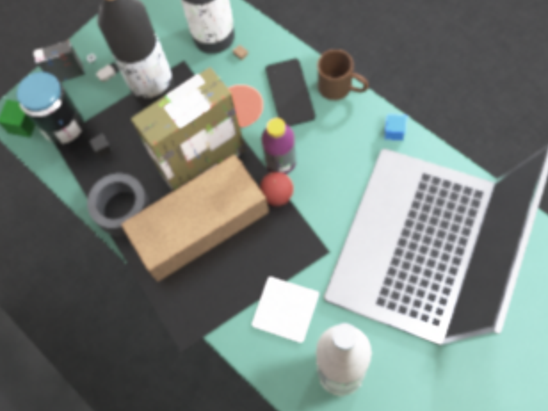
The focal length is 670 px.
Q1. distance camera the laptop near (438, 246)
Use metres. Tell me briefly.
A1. Depth: 1.19 m.

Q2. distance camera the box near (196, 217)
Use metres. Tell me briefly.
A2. Depth: 1.18 m.

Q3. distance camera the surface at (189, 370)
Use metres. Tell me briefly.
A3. Depth: 1.80 m.

